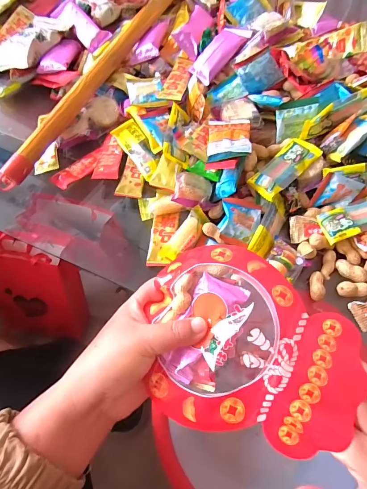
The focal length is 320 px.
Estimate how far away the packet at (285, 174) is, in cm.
37.4
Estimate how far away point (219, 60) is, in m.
0.422
